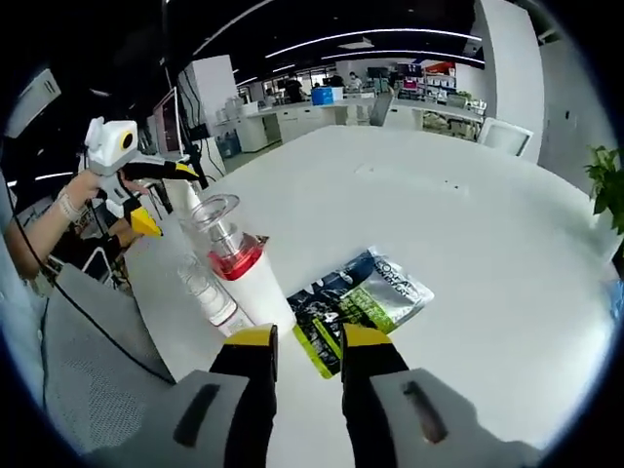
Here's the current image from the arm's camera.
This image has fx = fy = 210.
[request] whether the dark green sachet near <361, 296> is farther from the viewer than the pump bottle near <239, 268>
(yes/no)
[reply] yes
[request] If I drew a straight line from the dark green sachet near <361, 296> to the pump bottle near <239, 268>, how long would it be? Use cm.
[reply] about 15.3 centimeters
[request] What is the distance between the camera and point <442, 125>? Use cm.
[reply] about 293.2 centimeters
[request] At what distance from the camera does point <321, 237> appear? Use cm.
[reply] about 33.3 centimeters
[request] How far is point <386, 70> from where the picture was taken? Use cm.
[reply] about 360.9 centimeters
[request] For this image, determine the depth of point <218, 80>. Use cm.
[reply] about 310.8 centimeters
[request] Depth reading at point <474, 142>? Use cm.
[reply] about 64.5 centimeters
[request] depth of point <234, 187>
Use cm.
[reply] about 57.3 centimeters
